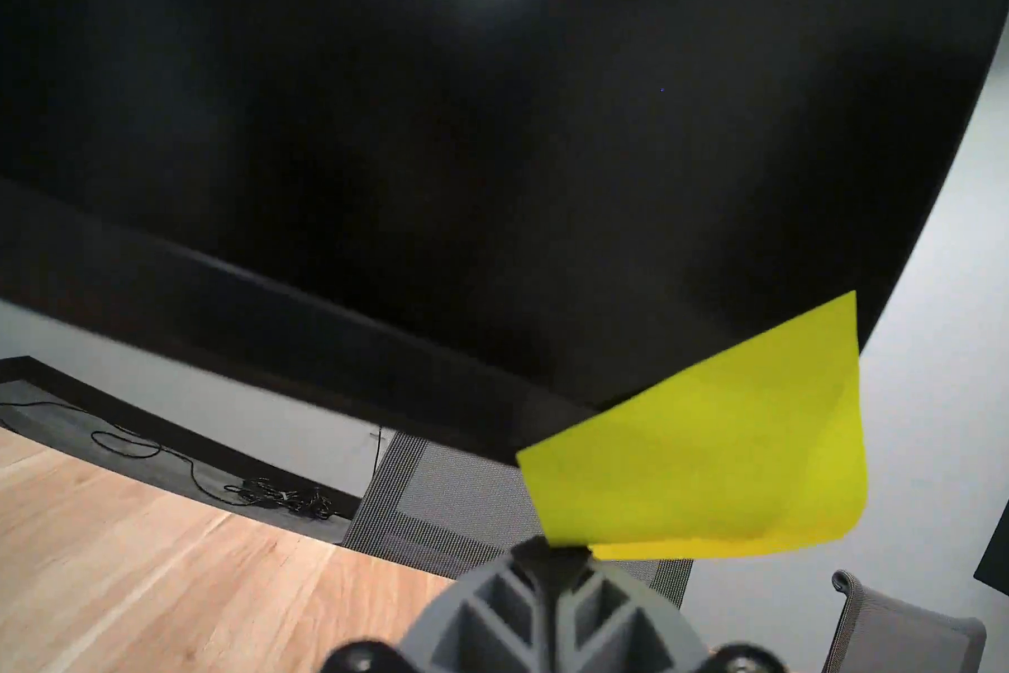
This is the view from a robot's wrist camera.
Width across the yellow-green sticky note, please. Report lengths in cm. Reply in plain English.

Around 7.0 cm across.

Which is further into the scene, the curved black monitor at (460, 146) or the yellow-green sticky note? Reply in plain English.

The yellow-green sticky note, I'd say.

